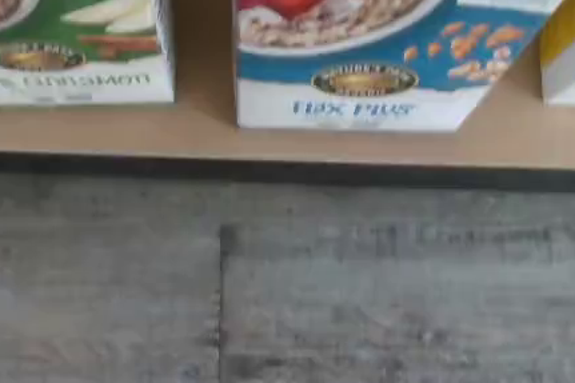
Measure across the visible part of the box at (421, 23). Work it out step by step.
Physical size ≈ 12.3 cm
Opposite edges: (236, 23), (543, 23)
Apparent size = 543 − 236 = 307 px
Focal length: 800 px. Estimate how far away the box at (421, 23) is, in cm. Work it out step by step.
Depth = focal length × physical size ÷ apparent size = 800 × 12.3 ÷ 307 = 32.1 cm
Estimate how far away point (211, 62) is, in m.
0.476
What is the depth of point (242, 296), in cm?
53.7
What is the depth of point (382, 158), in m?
0.470
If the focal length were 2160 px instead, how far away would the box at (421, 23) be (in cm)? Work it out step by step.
Depth = focal length × physical size ÷ apparent size = 2160 × 12.3 ÷ 307 = 86.5 cm
